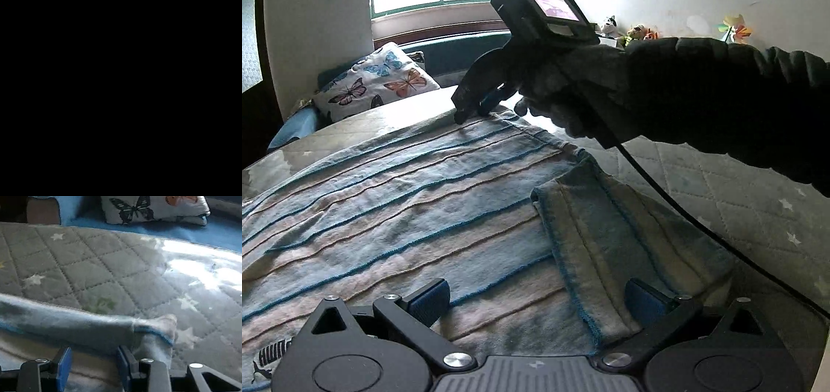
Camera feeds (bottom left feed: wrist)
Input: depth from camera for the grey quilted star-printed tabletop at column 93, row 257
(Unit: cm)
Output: Estimated at 27.9 cm.
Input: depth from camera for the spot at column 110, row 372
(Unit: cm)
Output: Estimated at 15.0 cm.
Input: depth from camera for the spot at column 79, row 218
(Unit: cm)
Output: Estimated at 117.9 cm.
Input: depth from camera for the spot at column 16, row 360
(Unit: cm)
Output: Estimated at 15.8 cm.
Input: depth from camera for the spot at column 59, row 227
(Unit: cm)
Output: Estimated at 35.1 cm.
